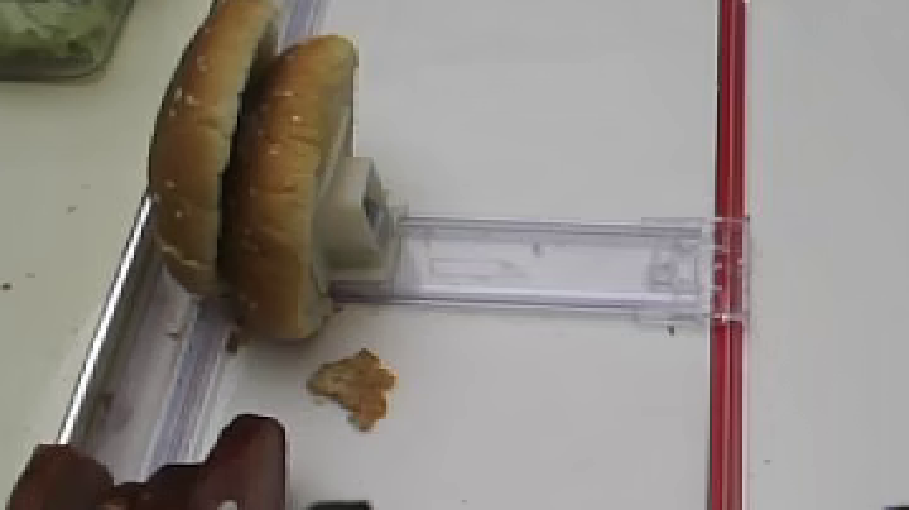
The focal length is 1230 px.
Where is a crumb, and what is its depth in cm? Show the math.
Pixel: (359, 379)
Opposite edges: (341, 405), (377, 356)
Apparent size = sqrt((377 - 341)^2 + (405 - 356)^2) = 61 px
True size: about 1.8 cm
Distance from the camera = focal length * true size / apparent size = 1230 * 1.8 / 61 = 36.3 cm
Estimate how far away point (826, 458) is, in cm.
36.2
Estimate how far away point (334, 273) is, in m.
0.387
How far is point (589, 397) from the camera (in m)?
0.375
